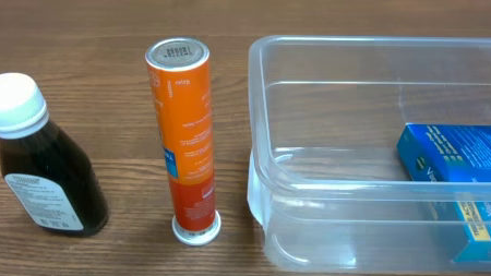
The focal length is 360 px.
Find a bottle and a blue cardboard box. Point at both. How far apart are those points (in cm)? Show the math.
Bottle: at (49, 177), depth ~ 20.0 cm
Blue cardboard box: at (448, 153), depth ~ 25.7 cm
Difference in the image plane ~ 26.2 cm
Depth difference = 25.7 - 20.0 = 5.7 cm
Straight-line distance = sqrt(difference in the image plane**2 + depth difference**2) = sqrt(26.2**2 + 5.7**2) = 26.8 cm
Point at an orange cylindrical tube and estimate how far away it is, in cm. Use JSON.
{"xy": [177, 57], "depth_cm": 14.9}
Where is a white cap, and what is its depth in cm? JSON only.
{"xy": [8, 98], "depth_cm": 16.9}
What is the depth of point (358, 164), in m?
0.298
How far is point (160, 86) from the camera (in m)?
0.151
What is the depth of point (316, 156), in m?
0.303
